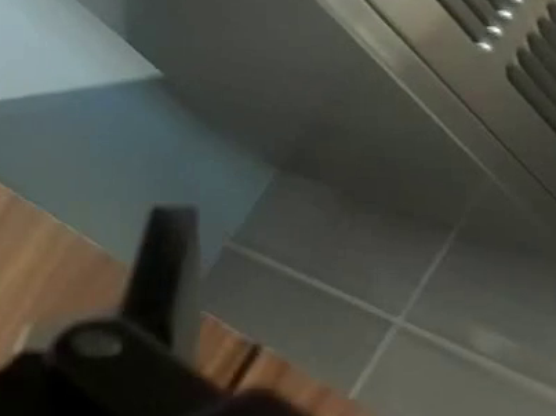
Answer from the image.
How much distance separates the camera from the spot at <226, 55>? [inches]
about 27.6 in
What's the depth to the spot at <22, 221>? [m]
about 0.536 m
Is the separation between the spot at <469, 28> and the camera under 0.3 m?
nope
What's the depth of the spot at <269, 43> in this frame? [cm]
about 61.6 cm
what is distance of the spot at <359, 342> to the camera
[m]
about 0.836 m
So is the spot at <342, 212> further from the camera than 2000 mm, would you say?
nope
